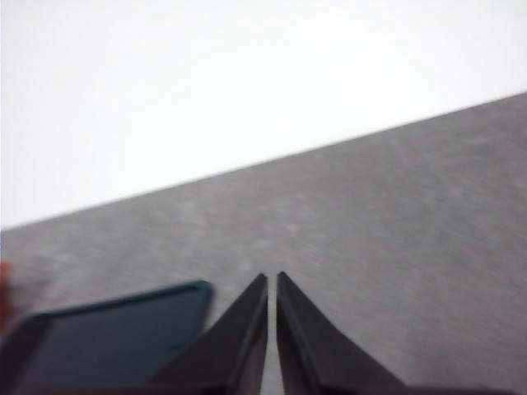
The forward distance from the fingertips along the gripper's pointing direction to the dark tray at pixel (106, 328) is 23.2 centimetres.
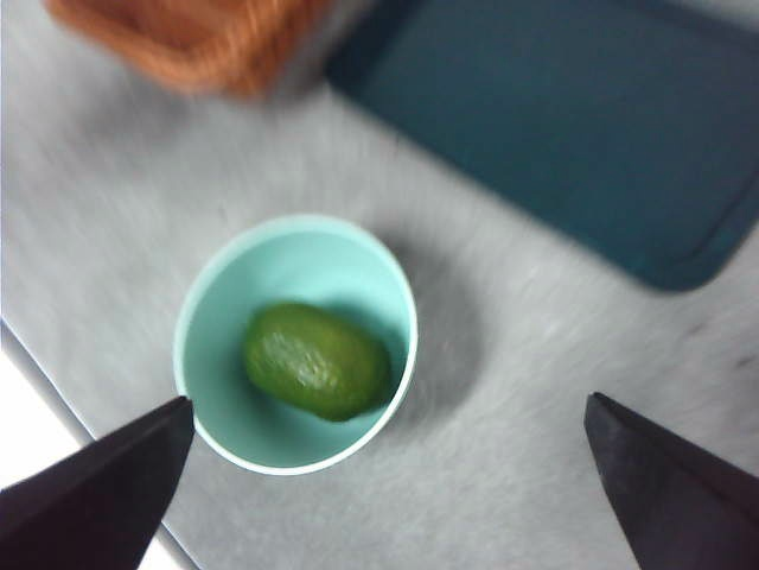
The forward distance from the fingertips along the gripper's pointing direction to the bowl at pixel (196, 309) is 13.5 centimetres.
